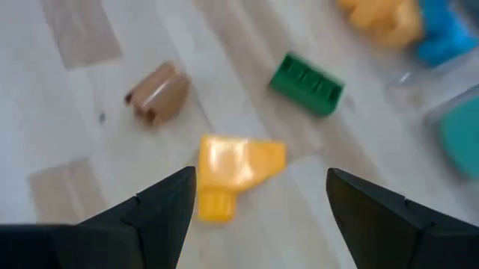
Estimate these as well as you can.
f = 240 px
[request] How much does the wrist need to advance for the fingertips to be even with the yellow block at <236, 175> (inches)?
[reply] 2.0 inches
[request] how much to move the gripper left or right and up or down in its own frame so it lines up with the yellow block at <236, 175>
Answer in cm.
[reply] left 1.3 centimetres and down 2.8 centimetres
